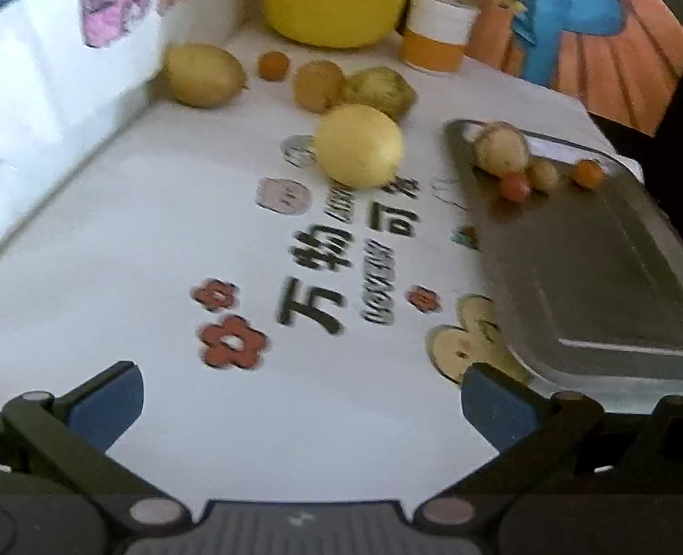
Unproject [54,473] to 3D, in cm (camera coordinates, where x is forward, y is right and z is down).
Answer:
(6.6, -4.5, 3.2)

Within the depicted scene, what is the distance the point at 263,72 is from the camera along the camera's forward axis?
0.442m

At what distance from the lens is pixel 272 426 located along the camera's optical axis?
7.41 inches

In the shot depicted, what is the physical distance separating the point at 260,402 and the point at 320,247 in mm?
107

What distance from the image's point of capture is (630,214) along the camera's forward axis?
0.392 m

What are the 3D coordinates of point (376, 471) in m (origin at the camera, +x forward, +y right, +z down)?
(0.183, 0.014, 0.075)

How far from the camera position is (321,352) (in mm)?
221

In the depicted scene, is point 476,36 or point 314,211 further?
point 476,36

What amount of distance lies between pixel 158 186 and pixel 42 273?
0.320 ft

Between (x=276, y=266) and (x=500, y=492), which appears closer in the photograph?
(x=500, y=492)

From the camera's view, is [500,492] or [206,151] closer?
[500,492]

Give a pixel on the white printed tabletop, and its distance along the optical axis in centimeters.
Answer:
(177, 250), 24.8 centimeters

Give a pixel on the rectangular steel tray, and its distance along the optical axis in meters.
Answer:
(595,277), 0.313 meters

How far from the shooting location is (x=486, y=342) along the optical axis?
9.75 inches

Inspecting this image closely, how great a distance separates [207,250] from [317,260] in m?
0.059

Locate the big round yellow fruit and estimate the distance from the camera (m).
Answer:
(359, 146), 0.298 m

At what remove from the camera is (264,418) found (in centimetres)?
19.0

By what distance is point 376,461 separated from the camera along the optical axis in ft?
0.610

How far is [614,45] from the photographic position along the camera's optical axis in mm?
801

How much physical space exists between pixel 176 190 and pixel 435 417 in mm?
196
